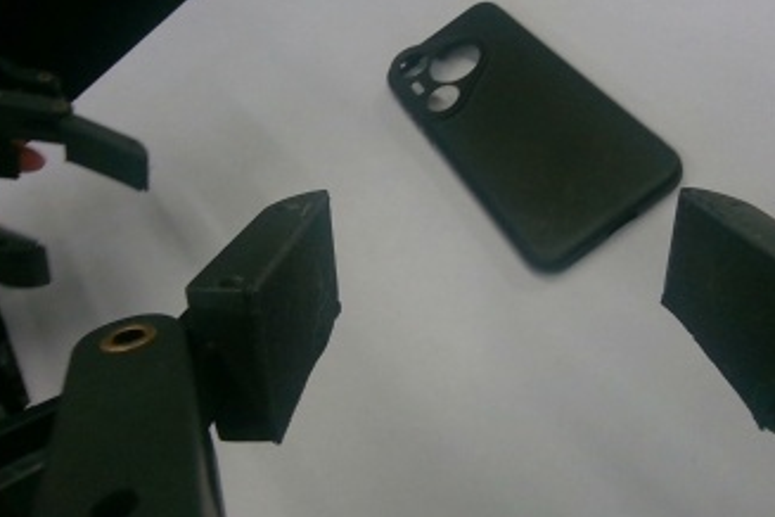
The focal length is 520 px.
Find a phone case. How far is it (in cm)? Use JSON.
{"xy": [534, 133], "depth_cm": 24.0}
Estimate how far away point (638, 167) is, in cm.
21.4
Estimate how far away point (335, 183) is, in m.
0.283
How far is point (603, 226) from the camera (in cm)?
20.9
